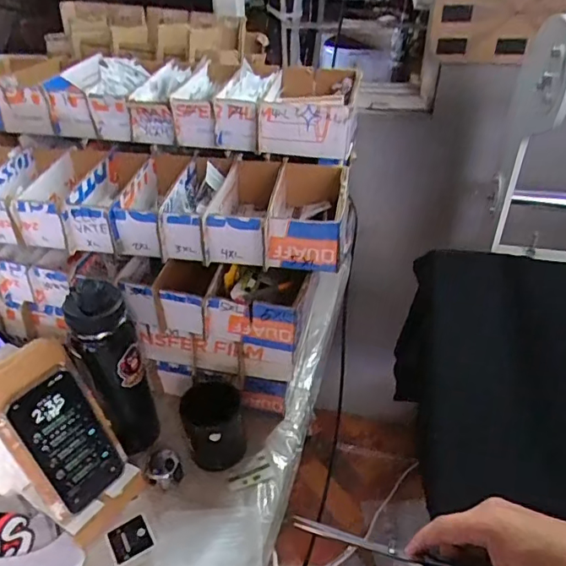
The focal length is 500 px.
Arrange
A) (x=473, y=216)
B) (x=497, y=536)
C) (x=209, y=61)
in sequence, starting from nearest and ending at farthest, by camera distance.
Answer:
(x=497, y=536), (x=209, y=61), (x=473, y=216)

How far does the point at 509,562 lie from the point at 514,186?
0.69 m

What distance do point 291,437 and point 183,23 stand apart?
760 mm

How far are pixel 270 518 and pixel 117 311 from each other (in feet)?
1.07

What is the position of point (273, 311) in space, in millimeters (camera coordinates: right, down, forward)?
(-12, 34, 610)

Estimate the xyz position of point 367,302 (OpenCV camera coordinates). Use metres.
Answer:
(0.210, 0.048, 1.253)

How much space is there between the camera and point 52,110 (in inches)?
30.32

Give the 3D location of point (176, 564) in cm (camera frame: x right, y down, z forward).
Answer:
(-12.7, 33.5, 59.5)

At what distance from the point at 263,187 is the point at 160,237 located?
185 millimetres

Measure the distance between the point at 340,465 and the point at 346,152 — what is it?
109.6 centimetres

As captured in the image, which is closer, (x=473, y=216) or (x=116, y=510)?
(x=116, y=510)

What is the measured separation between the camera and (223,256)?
0.65m

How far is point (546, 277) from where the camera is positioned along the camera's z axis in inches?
35.68

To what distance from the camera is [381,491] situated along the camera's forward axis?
1502 millimetres

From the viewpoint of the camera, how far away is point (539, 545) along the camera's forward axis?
1.245 feet

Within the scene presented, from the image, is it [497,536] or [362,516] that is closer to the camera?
[497,536]

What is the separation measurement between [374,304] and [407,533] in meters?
0.64

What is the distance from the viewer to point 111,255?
2.261 ft

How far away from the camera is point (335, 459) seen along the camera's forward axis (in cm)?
154.0

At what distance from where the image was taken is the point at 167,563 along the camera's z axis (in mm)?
597

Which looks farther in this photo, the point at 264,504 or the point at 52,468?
the point at 264,504

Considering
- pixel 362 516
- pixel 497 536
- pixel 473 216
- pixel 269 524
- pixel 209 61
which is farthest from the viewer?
pixel 362 516

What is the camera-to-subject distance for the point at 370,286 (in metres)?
1.23
